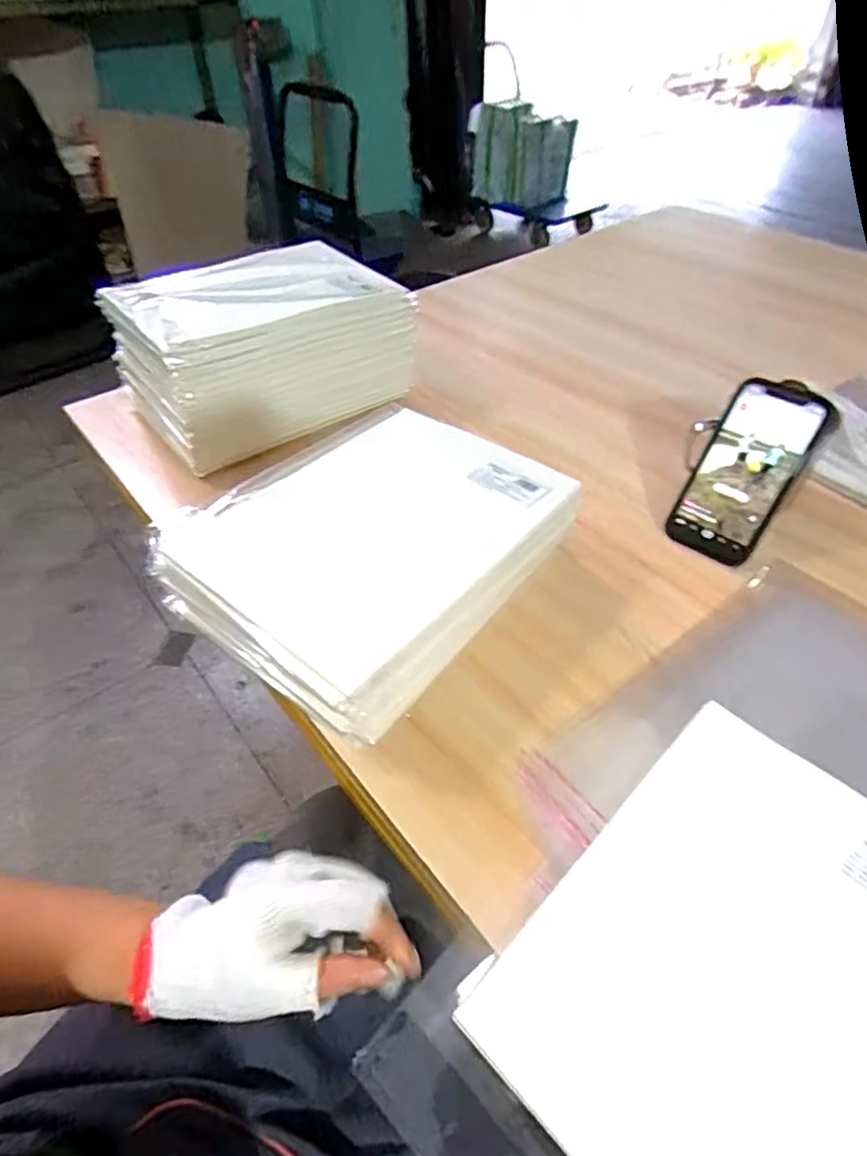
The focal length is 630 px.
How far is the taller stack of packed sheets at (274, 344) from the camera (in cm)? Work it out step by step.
Edge pixels: (124, 385), (413, 297)
Real size across the view ≈ 33.3 cm
Size in the image = sqrt((413 - 124)^2 + (385 - 297)^2) = 302 px
Depth = focal length * real size / size in the image = 630 * 33.3 / 302 = 69.5 cm
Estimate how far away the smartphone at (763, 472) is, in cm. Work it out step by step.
Edge pixels: (796, 380), (683, 547)
Real size across the view ≈ 17.4 cm
Size in the image = sqrt((796 - 683)^2 + (547 - 380)^2) = 202 px
Depth = focal length * real size / size in the image = 630 * 17.4 / 202 = 54.3 cm
